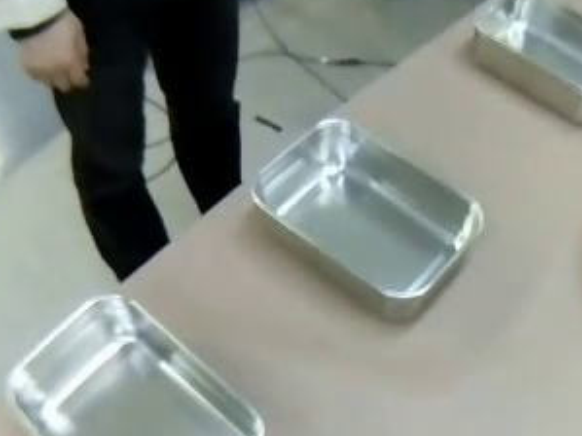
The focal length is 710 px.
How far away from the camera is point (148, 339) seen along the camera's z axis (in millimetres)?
553

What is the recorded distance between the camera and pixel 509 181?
685 mm

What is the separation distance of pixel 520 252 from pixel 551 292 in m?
0.050

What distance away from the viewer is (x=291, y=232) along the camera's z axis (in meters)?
0.588

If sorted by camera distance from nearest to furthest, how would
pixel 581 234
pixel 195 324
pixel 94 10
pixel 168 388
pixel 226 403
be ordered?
pixel 226 403 → pixel 168 388 → pixel 195 324 → pixel 581 234 → pixel 94 10

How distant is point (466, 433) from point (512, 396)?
0.174ft

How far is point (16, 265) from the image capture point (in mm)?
1747

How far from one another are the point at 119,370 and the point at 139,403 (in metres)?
0.034

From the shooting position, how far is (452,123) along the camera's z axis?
734mm

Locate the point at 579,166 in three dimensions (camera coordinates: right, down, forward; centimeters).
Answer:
(29.9, -5.9, 69.8)

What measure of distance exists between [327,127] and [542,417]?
323 mm

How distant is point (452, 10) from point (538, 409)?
6.550ft

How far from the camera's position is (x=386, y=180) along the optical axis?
648mm

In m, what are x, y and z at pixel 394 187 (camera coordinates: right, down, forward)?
(0.094, -0.028, 0.647)

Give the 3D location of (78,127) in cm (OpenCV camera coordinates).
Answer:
(-36.1, -15.7, 116.3)

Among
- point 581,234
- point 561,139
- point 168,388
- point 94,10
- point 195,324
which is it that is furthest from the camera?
point 94,10

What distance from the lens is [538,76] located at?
0.727m

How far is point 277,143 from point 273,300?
1355mm

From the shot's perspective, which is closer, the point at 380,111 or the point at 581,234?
the point at 581,234

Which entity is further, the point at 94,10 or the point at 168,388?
the point at 94,10

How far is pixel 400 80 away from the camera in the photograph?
0.774 meters

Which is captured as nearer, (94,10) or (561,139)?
(561,139)

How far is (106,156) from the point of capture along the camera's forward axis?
1.214 meters
